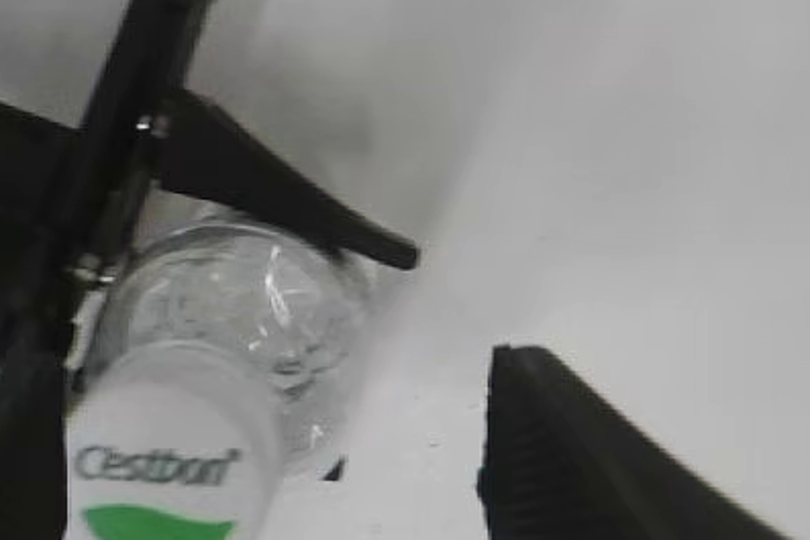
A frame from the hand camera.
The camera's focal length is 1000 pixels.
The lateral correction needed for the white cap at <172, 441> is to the left.
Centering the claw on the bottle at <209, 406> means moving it 7 mm left and 14 mm up.
